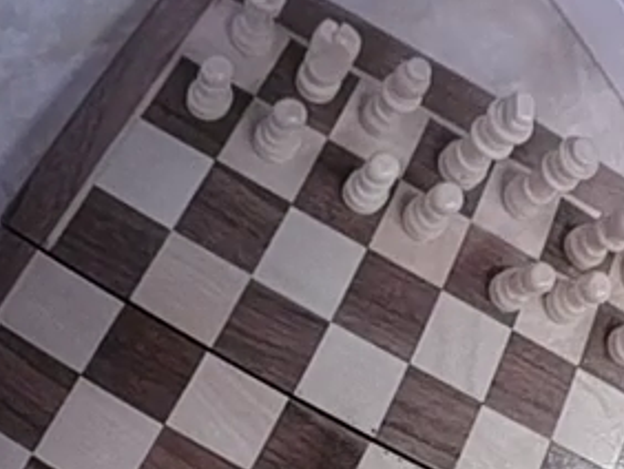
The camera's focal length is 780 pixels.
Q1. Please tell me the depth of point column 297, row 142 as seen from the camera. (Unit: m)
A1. ~0.269 meters

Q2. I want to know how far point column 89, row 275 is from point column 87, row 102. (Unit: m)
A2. ~0.063 meters

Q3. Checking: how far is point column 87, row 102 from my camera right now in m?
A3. ~0.265 meters

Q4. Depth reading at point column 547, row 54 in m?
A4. ~0.352 meters

